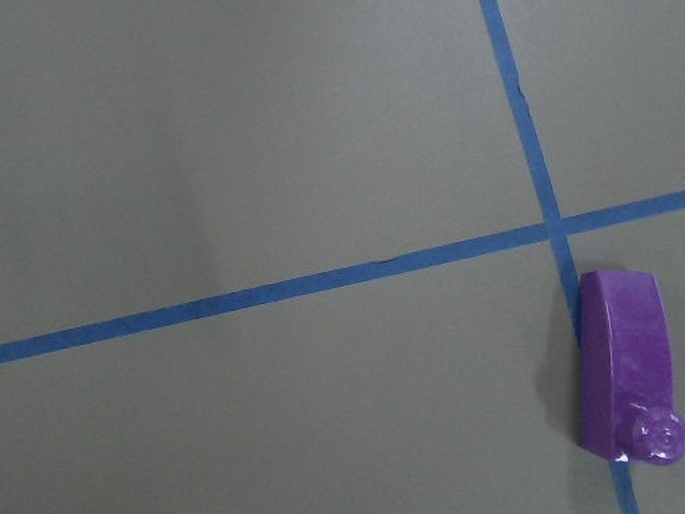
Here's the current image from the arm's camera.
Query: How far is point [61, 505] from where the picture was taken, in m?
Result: 0.331 meters
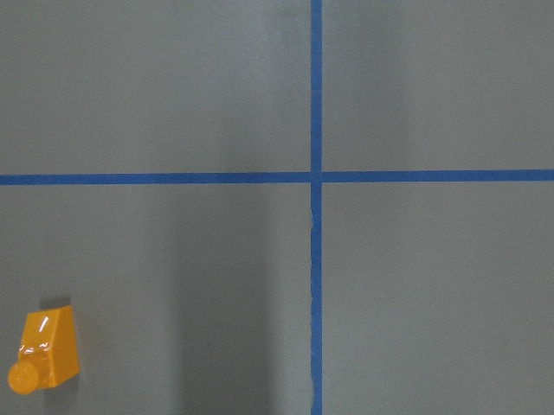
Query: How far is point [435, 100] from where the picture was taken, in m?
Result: 0.362 meters
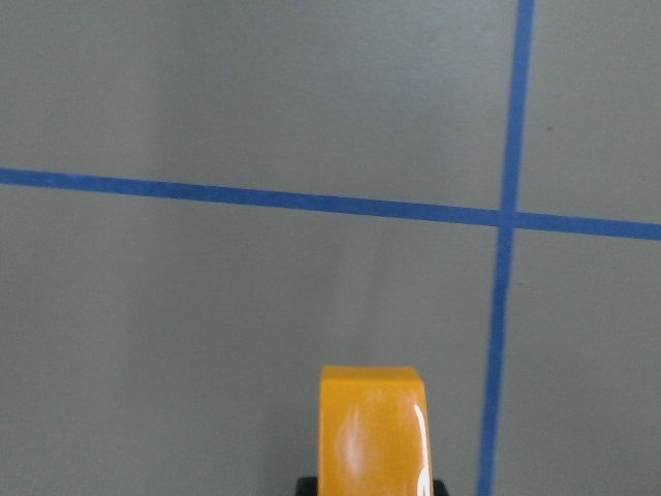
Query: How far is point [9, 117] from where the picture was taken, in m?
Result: 0.297 meters
